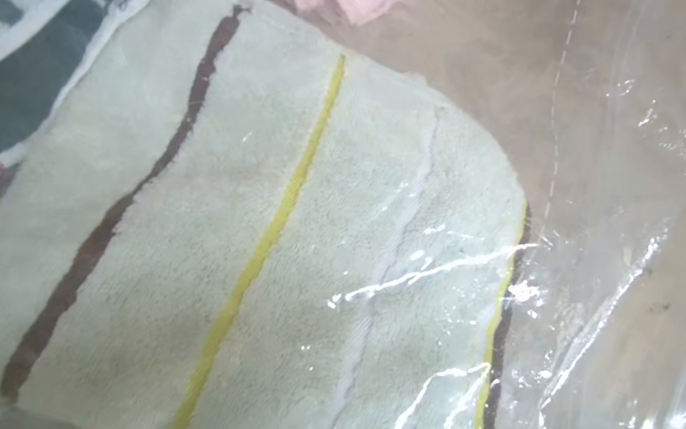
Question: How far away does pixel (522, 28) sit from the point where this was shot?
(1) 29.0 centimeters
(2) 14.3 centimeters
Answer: (1)

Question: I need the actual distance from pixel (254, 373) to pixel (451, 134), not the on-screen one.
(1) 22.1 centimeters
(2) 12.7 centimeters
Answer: (2)

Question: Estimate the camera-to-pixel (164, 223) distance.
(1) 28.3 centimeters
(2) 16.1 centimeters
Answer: (2)

